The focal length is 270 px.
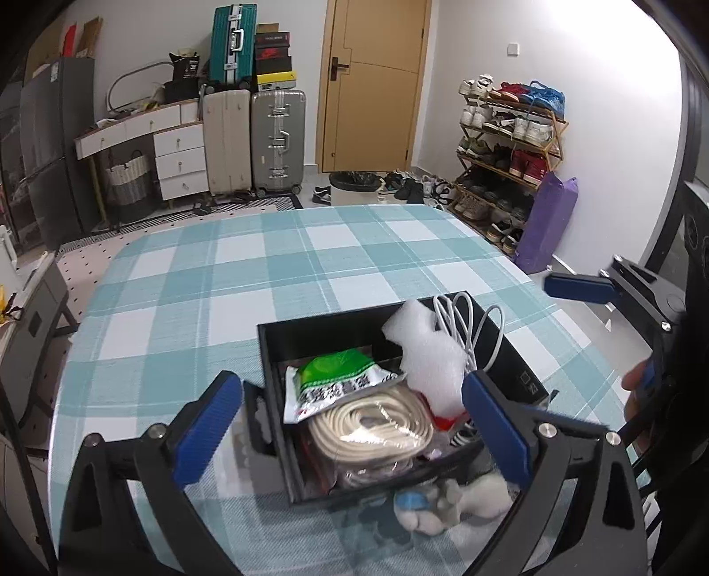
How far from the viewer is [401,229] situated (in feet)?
1.57

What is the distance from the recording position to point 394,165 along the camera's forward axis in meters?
2.38

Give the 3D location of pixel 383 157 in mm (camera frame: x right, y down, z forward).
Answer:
(281, -1274, 2286)

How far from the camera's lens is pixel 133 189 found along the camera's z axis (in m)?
1.25

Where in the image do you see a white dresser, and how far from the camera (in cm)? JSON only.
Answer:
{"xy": [177, 151], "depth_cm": 126.8}

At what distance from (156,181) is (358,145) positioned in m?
1.67

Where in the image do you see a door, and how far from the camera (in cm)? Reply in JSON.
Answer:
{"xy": [377, 80], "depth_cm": 176.2}

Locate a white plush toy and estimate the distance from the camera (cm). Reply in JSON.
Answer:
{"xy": [465, 496], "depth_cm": 13.3}

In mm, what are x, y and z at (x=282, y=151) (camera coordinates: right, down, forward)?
(-450, -913, 1523)

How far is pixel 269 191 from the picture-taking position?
1.70 meters

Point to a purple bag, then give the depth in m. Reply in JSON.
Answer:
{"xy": [547, 222], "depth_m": 1.051}

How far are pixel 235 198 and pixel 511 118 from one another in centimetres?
178.3

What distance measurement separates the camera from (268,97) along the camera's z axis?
1267 mm

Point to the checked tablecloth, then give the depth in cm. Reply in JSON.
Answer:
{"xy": [266, 275], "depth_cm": 33.9}

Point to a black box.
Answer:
(271,355)

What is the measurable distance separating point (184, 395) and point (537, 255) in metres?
1.50

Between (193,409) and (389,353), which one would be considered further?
(389,353)

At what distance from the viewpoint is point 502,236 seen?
54.53 inches

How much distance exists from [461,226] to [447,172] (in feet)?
6.04

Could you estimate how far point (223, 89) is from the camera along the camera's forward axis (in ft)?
3.81

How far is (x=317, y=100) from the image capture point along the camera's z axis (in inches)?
69.08

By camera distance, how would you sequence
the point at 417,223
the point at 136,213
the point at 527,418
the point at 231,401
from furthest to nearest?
the point at 136,213
the point at 417,223
the point at 231,401
the point at 527,418

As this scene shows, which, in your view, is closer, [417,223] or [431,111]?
[417,223]
